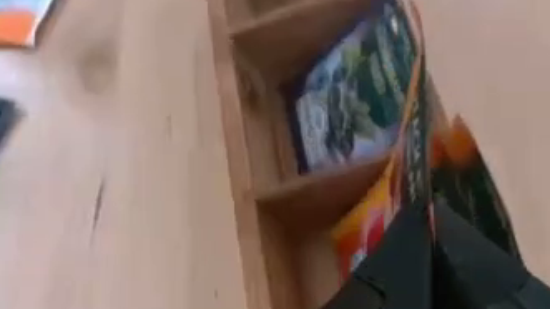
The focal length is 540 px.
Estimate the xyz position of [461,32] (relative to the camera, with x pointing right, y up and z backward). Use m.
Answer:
(0.088, 0.058, -0.245)

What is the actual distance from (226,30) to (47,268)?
0.144 meters

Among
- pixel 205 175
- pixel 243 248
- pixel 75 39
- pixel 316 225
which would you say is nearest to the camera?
pixel 243 248

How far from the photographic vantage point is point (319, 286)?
0.206 m

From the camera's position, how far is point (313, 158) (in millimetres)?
218

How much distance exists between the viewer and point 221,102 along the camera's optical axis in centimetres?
21.5

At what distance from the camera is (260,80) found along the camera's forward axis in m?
0.236

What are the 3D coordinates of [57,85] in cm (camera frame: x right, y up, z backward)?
(-12.2, 3.9, -33.1)

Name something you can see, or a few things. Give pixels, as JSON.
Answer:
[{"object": "red-orange tea sachet", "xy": [419, 140]}]

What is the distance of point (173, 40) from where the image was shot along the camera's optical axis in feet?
1.023

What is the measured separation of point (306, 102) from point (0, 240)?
17.5cm

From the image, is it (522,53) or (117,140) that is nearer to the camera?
(522,53)

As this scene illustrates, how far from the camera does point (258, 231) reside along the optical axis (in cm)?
18.5

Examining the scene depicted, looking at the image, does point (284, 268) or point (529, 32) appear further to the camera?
point (529, 32)

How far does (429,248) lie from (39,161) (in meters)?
0.270

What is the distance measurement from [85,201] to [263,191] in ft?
0.418

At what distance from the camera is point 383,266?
7.5cm

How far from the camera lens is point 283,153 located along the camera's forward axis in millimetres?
234
